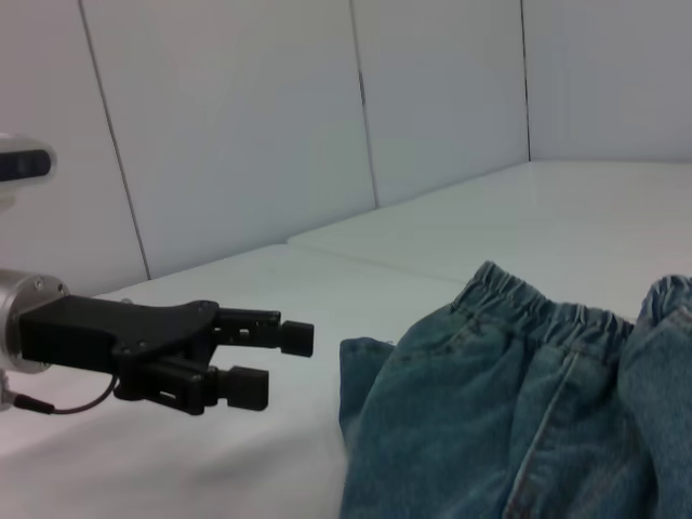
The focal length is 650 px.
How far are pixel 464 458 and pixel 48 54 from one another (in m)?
0.688

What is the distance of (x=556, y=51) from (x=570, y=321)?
919mm

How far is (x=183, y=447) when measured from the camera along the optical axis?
456 mm

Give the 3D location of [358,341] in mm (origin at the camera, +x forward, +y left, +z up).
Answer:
(473, -5, -58)

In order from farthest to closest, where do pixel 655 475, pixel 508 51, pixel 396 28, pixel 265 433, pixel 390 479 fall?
pixel 508 51 > pixel 396 28 > pixel 265 433 > pixel 390 479 > pixel 655 475

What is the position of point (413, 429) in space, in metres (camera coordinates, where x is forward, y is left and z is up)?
(0.363, -0.034, -0.093)

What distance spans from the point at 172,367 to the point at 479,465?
0.555ft

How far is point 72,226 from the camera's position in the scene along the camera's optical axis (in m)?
0.820

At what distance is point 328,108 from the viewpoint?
1.000 m

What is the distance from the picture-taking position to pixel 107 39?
80.4 cm

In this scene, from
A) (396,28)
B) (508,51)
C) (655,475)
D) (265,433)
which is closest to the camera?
(655,475)

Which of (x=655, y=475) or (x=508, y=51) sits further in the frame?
(x=508, y=51)

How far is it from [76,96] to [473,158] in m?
0.684

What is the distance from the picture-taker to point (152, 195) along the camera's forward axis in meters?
0.869

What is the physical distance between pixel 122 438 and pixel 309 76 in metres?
0.646

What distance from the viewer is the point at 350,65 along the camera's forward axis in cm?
101.2

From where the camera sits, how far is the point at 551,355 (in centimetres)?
37.6

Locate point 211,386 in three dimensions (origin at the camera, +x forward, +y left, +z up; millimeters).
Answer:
(353, 76, -68)

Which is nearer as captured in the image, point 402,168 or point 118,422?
point 118,422

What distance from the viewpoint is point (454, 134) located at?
3.815ft

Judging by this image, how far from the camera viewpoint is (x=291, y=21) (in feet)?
3.083

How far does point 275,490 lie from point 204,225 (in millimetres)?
578

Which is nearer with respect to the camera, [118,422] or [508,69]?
[118,422]
